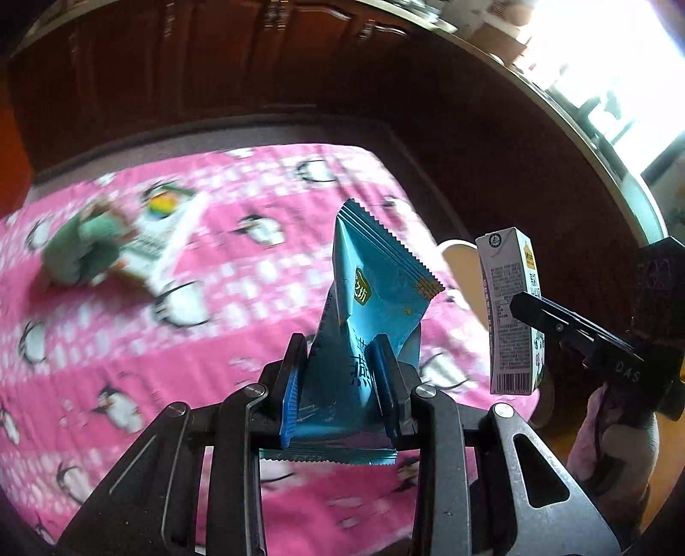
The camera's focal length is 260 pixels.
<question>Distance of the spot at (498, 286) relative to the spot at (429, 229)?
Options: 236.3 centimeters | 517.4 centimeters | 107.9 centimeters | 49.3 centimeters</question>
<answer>107.9 centimeters</answer>
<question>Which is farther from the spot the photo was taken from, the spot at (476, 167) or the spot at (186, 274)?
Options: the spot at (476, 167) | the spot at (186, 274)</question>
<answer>the spot at (476, 167)</answer>
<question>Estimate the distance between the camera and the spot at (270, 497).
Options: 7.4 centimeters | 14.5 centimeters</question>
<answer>14.5 centimeters</answer>
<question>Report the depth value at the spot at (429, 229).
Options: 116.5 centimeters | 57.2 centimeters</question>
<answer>116.5 centimeters</answer>
